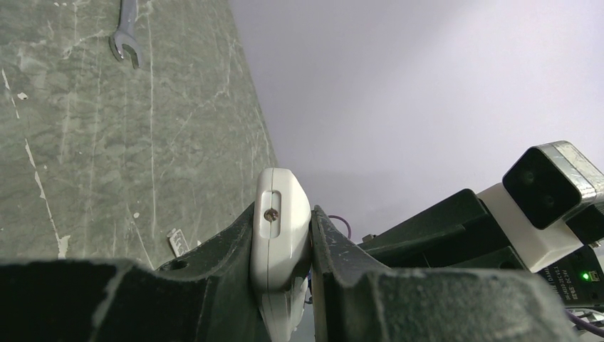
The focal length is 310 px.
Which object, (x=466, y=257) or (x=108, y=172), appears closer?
(x=466, y=257)

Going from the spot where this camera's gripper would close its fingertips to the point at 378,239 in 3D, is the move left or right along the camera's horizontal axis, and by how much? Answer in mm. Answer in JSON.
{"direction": "right", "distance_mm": 55}

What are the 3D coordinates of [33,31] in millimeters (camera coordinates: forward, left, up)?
(276, 243, 128)

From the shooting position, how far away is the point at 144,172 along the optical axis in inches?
14.07

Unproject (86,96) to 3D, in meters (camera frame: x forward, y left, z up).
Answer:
(0.310, 0.219, 0.078)

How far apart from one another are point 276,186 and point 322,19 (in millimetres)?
801

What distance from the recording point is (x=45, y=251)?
23.4 centimetres

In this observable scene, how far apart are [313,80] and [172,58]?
41.8 cm

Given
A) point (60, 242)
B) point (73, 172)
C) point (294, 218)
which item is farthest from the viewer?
point (73, 172)

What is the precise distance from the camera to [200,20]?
62.1cm

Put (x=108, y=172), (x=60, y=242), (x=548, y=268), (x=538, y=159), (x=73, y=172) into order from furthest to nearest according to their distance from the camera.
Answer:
(x=108, y=172) > (x=73, y=172) > (x=60, y=242) > (x=548, y=268) > (x=538, y=159)

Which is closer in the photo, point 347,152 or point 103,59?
point 103,59

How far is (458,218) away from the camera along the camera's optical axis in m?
0.199

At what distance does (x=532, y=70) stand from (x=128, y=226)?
86.4 cm

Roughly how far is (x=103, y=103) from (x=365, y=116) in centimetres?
60.6

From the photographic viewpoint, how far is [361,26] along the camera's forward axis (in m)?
0.780

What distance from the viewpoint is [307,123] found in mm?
831

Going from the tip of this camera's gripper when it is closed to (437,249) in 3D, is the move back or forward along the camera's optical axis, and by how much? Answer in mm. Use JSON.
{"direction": "forward", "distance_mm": 59}

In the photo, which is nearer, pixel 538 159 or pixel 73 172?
pixel 538 159

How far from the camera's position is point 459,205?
0.663ft

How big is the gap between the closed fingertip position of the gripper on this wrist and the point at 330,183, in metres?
0.686

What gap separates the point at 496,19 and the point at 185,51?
69.6cm

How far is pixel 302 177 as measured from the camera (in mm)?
846

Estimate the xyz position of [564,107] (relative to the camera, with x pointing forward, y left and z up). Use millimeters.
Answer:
(698, -605, 151)

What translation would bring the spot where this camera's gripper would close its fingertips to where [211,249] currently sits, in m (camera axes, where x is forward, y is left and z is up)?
(-0.060, 0.020, -0.005)

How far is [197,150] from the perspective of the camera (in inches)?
18.75

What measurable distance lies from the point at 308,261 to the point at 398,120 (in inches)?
28.72
